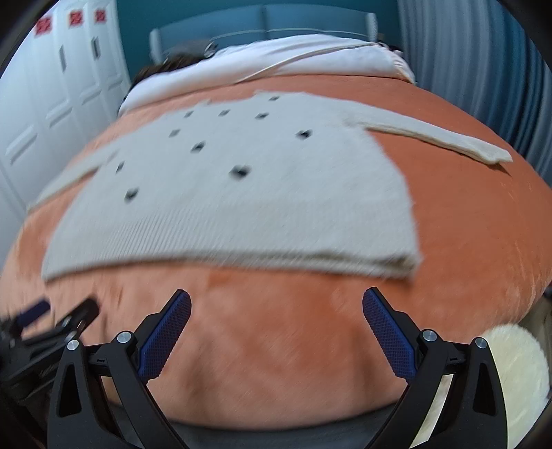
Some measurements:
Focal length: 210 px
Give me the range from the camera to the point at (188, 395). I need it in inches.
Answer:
4.1in
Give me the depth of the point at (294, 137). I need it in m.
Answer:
0.293m
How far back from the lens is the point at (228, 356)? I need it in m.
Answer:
0.124m
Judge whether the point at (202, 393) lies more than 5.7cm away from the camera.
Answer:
yes
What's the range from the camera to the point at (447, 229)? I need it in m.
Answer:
0.175m
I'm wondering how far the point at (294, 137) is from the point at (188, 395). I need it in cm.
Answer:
32.5cm
